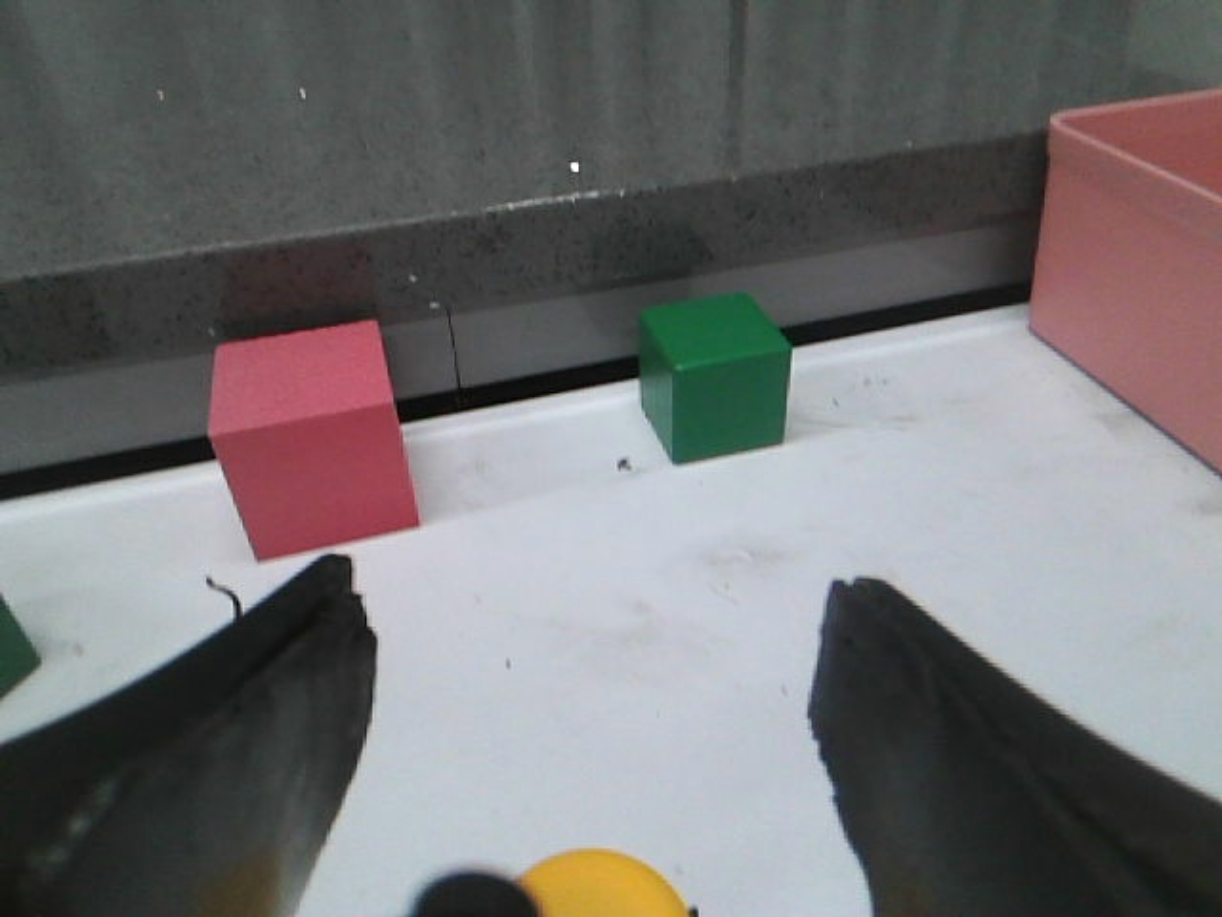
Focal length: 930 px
Question: If x runs from the photo's left edge rightward, is the green cube at (x=715, y=354)'s x minus the red cube at (x=302, y=421)'s x positive?
Answer: yes

Question: Cutting the photo along a vertical line between the red cube at (x=302, y=421) and the green cube at (x=715, y=354), which half, left or right, would the green cube at (x=715, y=354) end up in?
Answer: right

